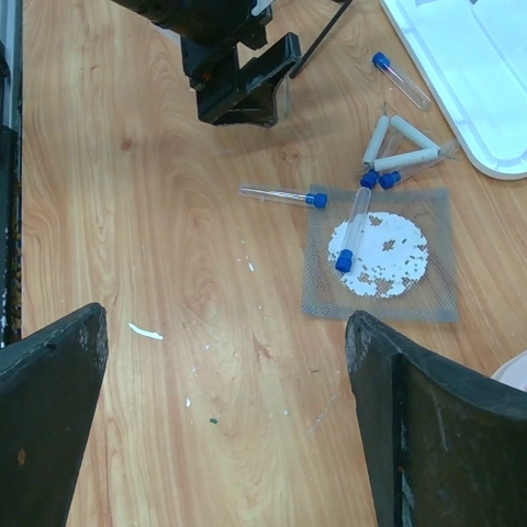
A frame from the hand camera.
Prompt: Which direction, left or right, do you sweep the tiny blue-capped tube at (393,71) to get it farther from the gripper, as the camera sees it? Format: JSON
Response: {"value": "right"}

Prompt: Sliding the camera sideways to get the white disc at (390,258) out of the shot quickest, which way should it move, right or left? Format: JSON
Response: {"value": "left"}

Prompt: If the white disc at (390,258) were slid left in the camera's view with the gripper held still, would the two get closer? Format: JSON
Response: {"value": "yes"}

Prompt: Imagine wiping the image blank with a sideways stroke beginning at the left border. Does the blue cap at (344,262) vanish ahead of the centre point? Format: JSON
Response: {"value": "no"}

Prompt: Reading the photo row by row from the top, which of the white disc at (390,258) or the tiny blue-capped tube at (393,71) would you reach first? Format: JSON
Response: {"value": "the tiny blue-capped tube"}

